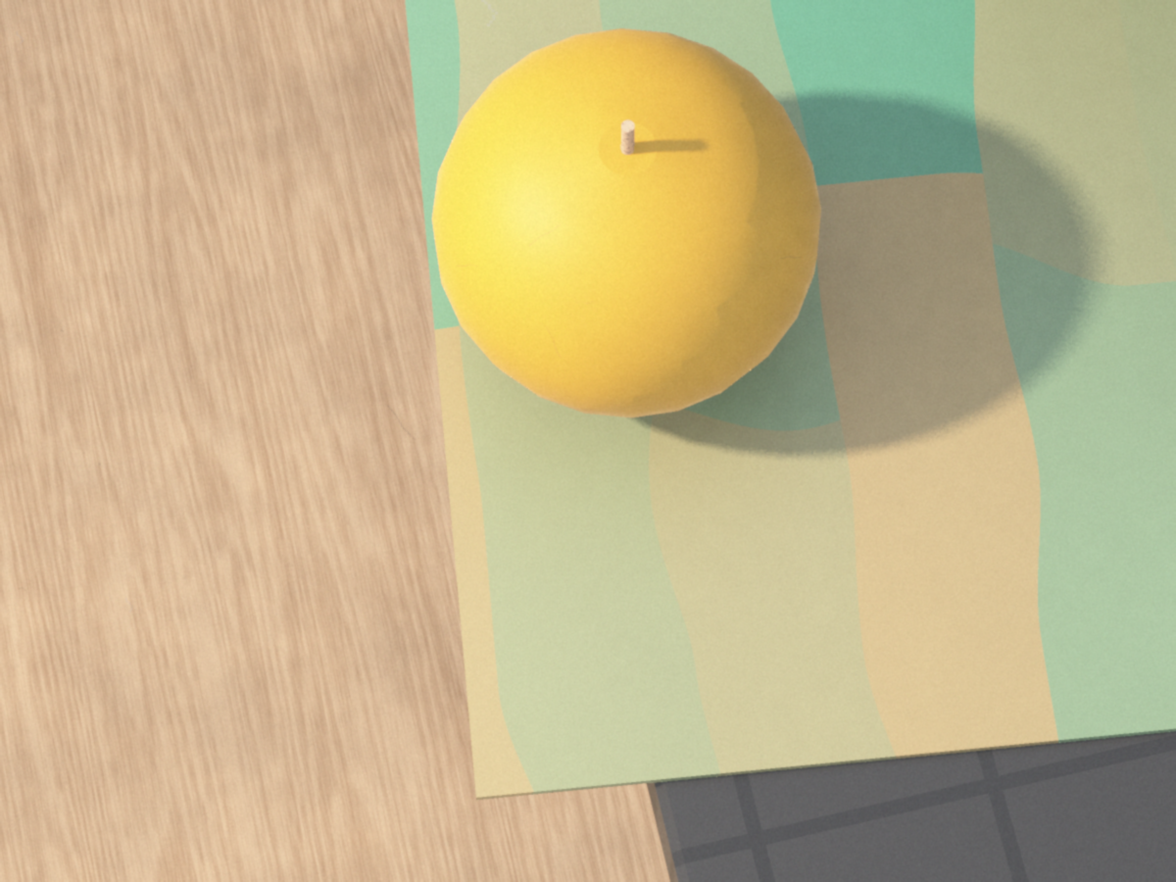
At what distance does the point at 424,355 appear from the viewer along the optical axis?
1633 millimetres

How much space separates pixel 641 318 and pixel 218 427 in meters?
1.033

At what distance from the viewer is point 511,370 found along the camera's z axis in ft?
2.070

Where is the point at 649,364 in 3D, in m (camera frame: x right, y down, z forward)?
(0.012, -0.015, 0.614)

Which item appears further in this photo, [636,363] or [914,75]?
[914,75]

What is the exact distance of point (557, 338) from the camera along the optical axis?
61.2cm

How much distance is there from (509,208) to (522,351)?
0.029 meters

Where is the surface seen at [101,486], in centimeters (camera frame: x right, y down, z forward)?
(-24.5, 2.3, 161.1)

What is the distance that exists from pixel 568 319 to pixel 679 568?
0.228 ft

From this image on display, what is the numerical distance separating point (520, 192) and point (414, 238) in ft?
3.448

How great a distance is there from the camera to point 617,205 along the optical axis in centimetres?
60.3

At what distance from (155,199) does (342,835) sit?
35.2 centimetres

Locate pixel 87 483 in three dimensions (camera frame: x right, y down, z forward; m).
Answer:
(-0.252, 0.021, 1.611)

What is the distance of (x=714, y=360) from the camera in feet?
2.030

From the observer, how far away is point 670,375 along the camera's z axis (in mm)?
618

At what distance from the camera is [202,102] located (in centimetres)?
168.1

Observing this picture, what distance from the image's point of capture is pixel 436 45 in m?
0.692

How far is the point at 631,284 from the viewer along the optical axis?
60.4cm

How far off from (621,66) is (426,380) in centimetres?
101.8

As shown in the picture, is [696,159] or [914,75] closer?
[696,159]

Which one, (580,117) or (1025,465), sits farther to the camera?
(1025,465)
